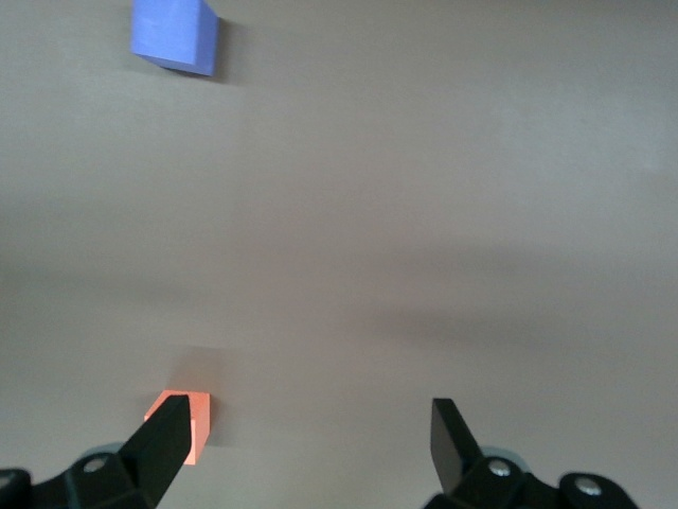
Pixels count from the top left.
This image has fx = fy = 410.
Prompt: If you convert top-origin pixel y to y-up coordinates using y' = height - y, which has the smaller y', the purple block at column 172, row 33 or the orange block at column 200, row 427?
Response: The orange block

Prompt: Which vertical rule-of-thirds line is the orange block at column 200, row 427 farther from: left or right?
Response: Right

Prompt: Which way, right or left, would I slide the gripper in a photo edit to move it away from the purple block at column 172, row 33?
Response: Right

